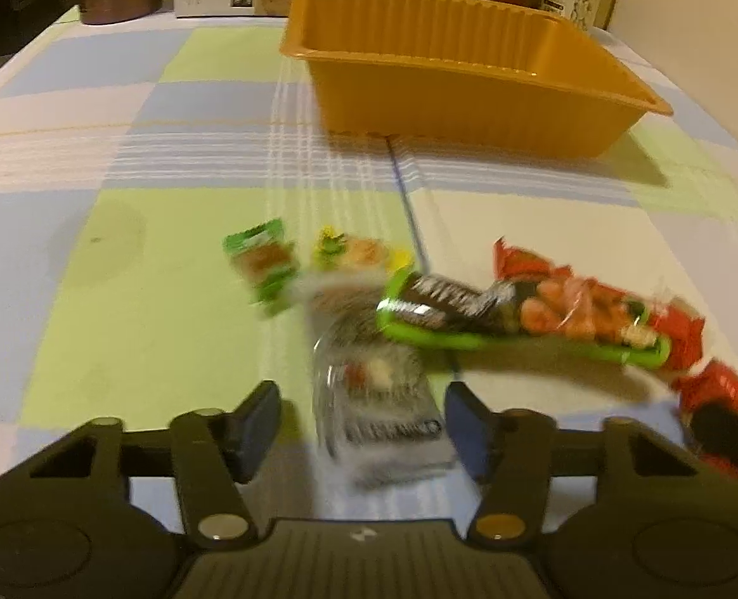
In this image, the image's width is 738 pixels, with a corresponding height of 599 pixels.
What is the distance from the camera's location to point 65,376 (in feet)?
0.532

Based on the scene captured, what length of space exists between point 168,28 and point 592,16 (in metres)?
0.563

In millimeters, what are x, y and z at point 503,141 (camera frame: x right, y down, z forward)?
(93, -109, 306)

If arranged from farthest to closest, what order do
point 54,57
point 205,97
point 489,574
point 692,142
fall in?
1. point 692,142
2. point 54,57
3. point 205,97
4. point 489,574

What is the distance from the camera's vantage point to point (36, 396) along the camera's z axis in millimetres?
153

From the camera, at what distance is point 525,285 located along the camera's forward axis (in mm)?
174

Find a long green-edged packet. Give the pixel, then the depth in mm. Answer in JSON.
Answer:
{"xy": [513, 312], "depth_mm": 168}

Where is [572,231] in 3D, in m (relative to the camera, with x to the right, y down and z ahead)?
(0.122, -0.040, 0.264)

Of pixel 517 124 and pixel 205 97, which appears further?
pixel 205 97

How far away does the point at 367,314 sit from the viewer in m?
0.182

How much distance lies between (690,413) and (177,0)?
58.3 centimetres

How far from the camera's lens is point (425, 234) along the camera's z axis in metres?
0.247

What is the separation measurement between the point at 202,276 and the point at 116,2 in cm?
44.3

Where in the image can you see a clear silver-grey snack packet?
[378, 414]

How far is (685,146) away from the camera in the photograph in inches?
15.15

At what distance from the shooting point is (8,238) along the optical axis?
0.204m

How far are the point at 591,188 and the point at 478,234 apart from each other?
0.377ft

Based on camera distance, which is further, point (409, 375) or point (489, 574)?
point (409, 375)

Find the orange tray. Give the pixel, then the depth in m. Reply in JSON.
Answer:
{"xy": [463, 85], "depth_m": 0.261}

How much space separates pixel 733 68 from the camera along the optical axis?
1.381 feet
